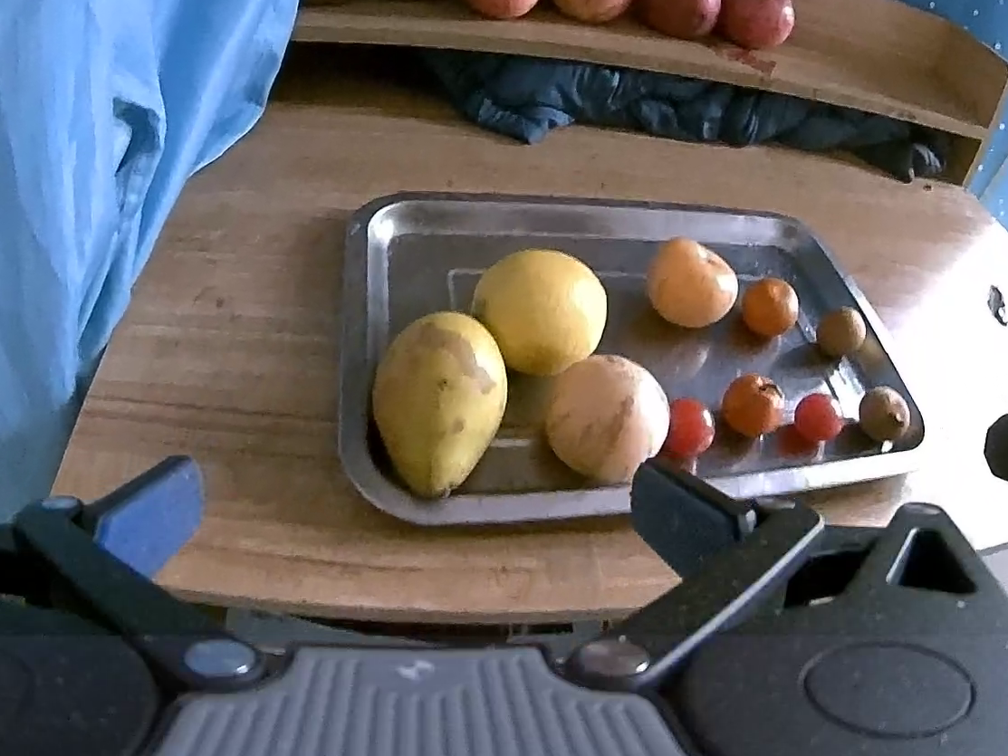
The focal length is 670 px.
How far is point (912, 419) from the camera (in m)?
0.279
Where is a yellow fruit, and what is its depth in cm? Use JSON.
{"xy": [438, 393], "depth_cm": 23.3}
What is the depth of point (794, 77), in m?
0.448
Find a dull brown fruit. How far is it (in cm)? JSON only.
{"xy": [881, 409], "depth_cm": 26.5}
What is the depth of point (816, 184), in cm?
45.8
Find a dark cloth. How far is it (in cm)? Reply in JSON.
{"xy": [524, 99], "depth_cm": 45.4}
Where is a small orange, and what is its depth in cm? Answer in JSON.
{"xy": [771, 303], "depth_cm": 31.5}
